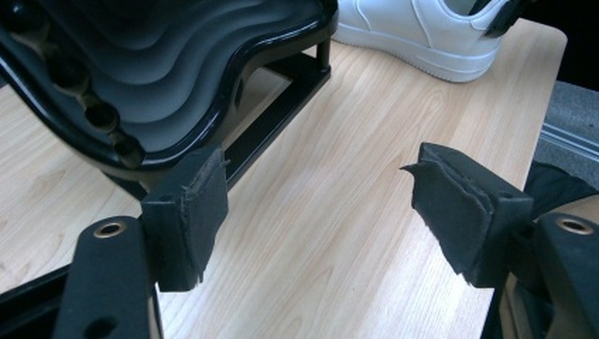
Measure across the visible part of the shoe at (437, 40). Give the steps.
Real size ≈ 19.8 cm
Opposite edges: (336, 40), (500, 40)
Apparent size = 500 − 336 = 164 px
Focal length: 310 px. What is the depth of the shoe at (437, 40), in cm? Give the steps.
Depth = focal length × real size ÷ apparent size = 310 × 19.8 ÷ 164 = 37.4 cm
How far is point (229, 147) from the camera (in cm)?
32.6
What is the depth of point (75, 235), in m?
0.285
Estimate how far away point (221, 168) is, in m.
0.100
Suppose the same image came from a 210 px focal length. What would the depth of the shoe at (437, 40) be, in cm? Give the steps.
Depth = focal length × real size ÷ apparent size = 210 × 19.8 ÷ 164 = 25.4 cm
